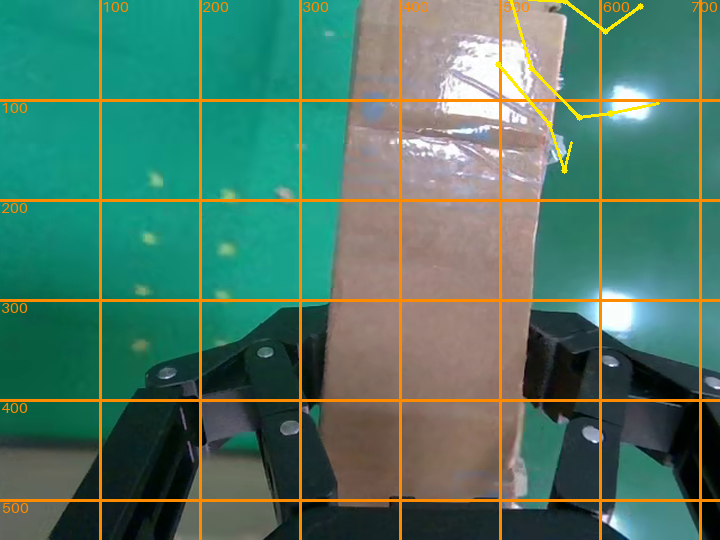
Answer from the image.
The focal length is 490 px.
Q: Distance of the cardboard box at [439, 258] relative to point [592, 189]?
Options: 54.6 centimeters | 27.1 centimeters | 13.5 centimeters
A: 54.6 centimeters
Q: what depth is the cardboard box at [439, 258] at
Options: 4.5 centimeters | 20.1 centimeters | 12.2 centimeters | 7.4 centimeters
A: 12.2 centimeters
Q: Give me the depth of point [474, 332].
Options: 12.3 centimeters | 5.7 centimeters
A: 12.3 centimeters
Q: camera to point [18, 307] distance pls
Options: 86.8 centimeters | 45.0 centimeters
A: 45.0 centimeters
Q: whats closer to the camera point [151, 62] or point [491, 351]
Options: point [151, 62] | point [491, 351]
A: point [491, 351]
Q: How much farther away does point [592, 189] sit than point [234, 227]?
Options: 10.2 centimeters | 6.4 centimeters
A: 10.2 centimeters
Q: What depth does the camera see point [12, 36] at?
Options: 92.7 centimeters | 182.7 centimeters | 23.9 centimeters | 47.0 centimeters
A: 47.0 centimeters
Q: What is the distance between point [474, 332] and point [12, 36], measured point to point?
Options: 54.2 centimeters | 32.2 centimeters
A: 54.2 centimeters
